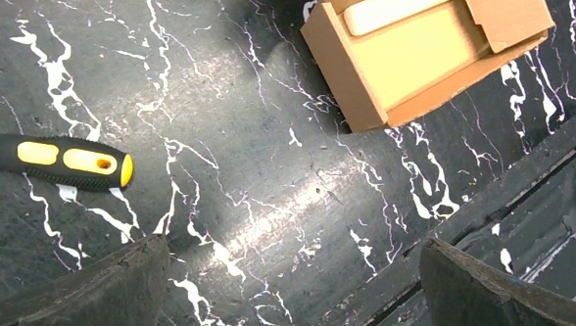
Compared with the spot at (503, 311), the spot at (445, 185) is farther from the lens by 284 mm.
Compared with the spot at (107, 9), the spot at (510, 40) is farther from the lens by 67 mm.
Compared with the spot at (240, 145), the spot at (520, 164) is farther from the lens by 86 mm.
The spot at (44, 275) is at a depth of 269 mm.
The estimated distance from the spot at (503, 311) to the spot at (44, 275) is 275 mm.
